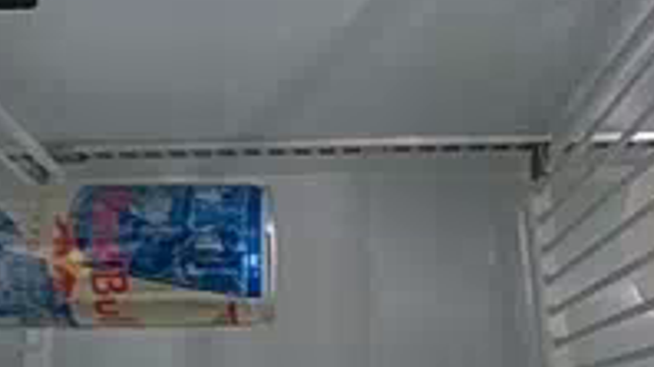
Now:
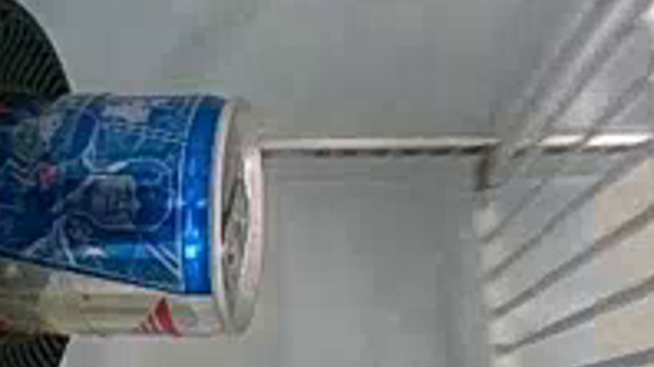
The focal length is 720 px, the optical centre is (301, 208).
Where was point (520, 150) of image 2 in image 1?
[569, 145]
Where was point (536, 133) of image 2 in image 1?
[582, 133]
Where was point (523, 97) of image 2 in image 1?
[573, 102]
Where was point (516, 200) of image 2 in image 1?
[568, 185]
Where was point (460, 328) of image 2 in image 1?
[518, 292]
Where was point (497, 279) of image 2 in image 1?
[550, 251]
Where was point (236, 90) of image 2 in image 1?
[342, 99]
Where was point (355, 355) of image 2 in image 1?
[430, 316]
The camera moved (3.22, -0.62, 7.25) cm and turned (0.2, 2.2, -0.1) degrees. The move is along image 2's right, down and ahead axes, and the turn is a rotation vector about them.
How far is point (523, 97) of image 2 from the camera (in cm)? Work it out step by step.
In image 1: (573, 102)
Lens distortion: small
Corrected for the turn = (573, 102) rotated by (-0.2, -2.2, 0.1) degrees = (542, 106)
Parallax in x = 542 - 523 = 19 px
Pixels from centre = 542 - 301 = 241 px
Depth = (focal length · move right - pixels from centre · move ahead) / parallax = (720 · 3.22 - 241 · 7.25) / 19 = (2318.4 - 1747.25) / 19 = 571.15 / 19 = 30.1 cm
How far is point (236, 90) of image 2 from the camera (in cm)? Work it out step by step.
In image 1: (342, 99)
Lens distortion: small
Corrected for the turn = (342, 99) rotated by (-0.2, -2.2, 0.1) degrees = (314, 102)
Parallax in x = 314 - 236 = 78 px
Pixels from centre = 314 - 301 = 13 px
Depth = (focal length · move right - pixels from centre · move ahead) / parallax = (720 · 3.22 - 13 · 7.25) / 78 = (2318.4 - 94.25) / 78 = 2224.15 / 78 = 28.5 cm
